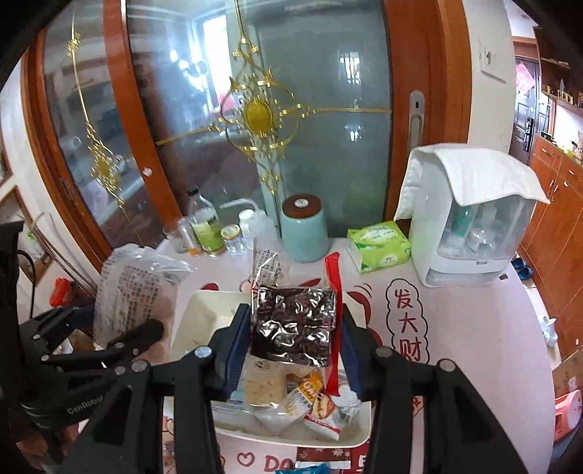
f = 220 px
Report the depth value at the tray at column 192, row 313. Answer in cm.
Estimated at 38.2 cm.
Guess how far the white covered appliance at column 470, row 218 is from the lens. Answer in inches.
Close to 12.1 in.
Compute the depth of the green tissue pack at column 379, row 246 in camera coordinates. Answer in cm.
45.7 cm.
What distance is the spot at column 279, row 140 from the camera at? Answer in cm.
Somewhere near 46.2 cm.
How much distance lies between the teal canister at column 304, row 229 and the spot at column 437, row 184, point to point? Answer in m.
About 0.285 m, straight-line.
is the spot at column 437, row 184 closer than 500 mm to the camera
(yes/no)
yes
